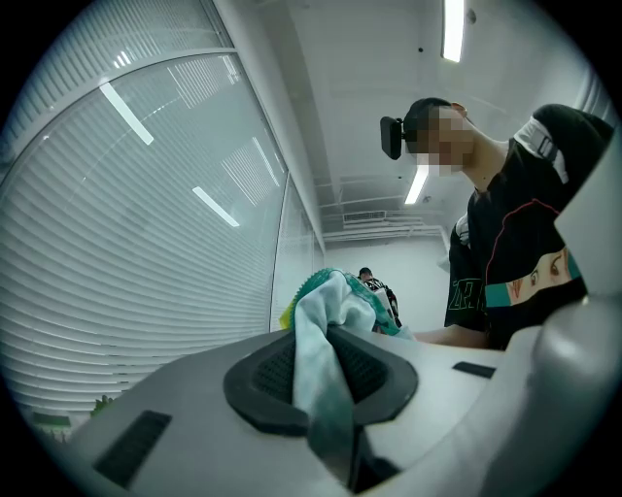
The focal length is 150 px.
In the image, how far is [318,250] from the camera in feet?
8.16

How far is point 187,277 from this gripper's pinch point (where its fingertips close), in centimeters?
46.8

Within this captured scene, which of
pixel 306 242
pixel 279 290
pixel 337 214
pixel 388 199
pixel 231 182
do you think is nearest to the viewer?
pixel 231 182

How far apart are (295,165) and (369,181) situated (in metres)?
1.56

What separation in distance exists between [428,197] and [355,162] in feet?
5.16

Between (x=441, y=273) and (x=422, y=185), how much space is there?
1984 mm

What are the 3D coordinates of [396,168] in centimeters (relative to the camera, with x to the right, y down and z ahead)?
(143.7, -140.4, 212.1)

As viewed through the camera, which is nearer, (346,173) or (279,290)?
(279,290)

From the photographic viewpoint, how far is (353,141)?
1806 mm

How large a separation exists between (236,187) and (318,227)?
198.0cm

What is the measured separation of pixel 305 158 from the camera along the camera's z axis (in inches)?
76.74

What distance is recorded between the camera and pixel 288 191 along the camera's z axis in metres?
1.27

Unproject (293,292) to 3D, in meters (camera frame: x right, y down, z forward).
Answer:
(-0.146, 0.349, 1.178)

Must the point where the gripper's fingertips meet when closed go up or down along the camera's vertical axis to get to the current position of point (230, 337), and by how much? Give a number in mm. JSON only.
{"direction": "down", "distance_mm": 301}

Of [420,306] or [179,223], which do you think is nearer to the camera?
[179,223]

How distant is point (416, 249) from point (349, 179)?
6.973ft

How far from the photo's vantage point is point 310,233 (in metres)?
2.00

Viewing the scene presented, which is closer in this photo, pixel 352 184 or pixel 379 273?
pixel 352 184

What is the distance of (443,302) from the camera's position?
2264mm

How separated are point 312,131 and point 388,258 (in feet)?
8.88

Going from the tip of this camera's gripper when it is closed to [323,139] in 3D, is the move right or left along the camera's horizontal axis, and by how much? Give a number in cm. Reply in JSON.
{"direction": "right", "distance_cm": 15.4}

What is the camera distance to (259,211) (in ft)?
2.67

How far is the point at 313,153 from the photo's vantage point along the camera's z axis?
2011 mm

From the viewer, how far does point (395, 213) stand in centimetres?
283.7

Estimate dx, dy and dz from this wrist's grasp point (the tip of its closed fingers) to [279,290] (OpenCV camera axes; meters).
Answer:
(-0.219, 0.211, 0.820)

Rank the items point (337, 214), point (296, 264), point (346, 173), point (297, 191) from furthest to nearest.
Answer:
point (337, 214) → point (346, 173) → point (297, 191) → point (296, 264)

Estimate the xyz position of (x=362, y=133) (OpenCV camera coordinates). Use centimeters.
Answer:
(70.8, -165.4, 169.3)
